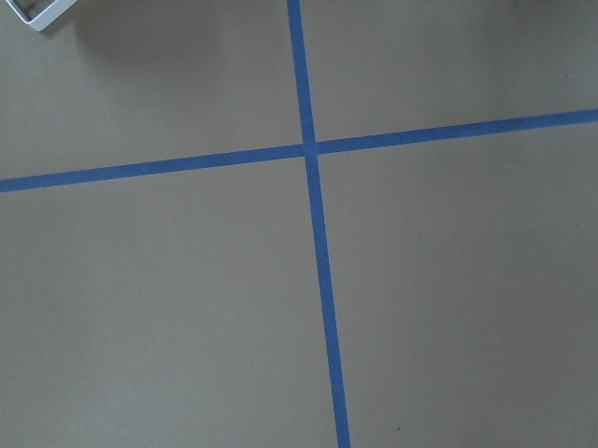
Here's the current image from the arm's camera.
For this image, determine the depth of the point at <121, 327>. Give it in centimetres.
about 34.6 cm
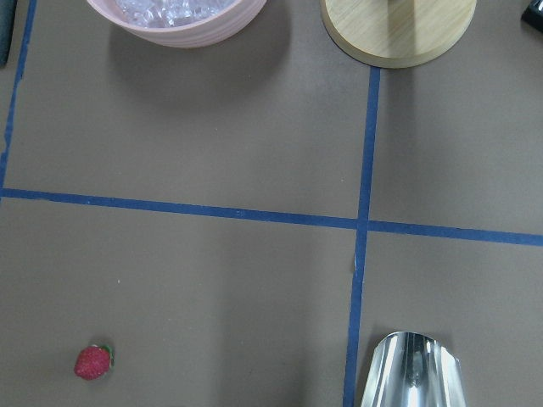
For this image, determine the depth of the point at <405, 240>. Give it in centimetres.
about 36.8 cm
